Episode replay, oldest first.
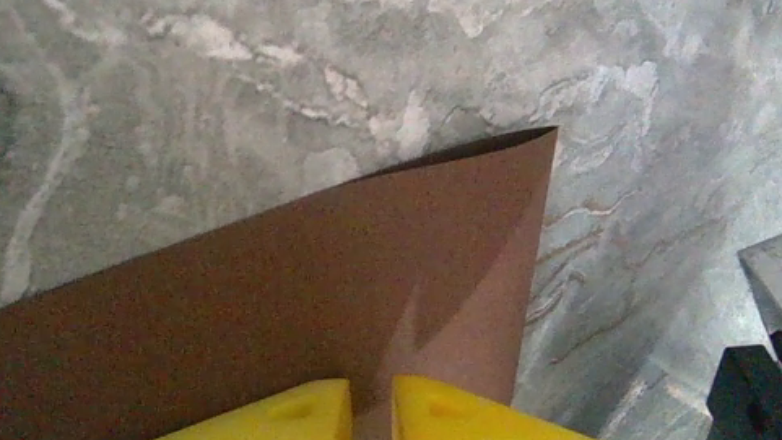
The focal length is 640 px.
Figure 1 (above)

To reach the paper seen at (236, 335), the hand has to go left.
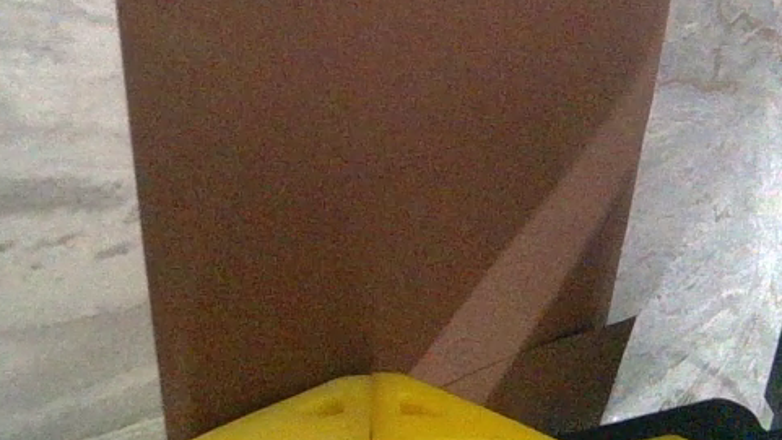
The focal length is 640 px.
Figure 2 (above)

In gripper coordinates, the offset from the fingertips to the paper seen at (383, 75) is 0.2cm right, 4.8cm up and 0.8cm forward.
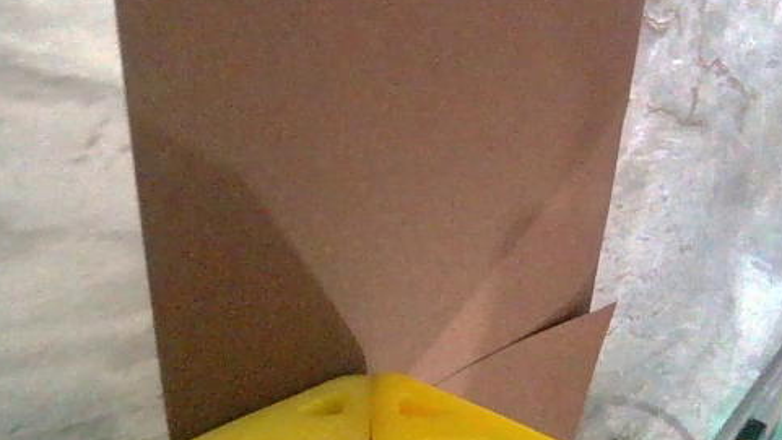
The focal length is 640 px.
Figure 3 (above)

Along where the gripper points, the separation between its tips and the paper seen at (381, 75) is 0.7cm.
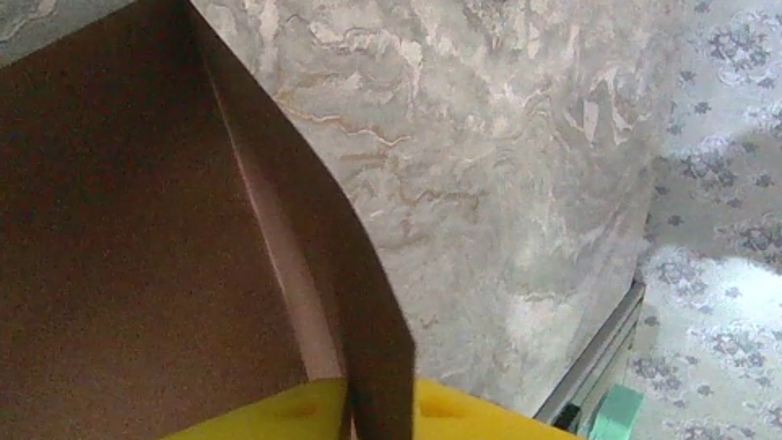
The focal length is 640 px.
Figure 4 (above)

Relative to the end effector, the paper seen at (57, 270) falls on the left.
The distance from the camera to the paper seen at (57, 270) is 10.7cm.
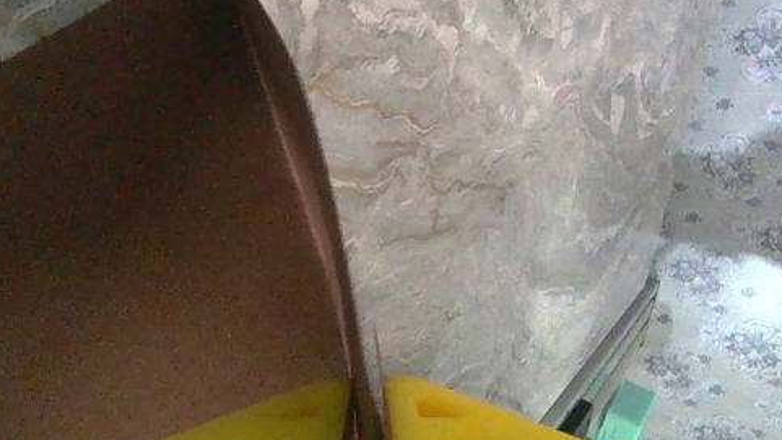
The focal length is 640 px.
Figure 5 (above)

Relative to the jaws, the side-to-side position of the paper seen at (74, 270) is 4.8cm left.
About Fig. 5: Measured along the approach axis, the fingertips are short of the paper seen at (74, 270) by 1.7cm.
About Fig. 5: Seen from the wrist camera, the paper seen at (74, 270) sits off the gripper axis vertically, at 1.3cm up.
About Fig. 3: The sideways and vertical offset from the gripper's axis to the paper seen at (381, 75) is 0.2cm right and 4.9cm up.
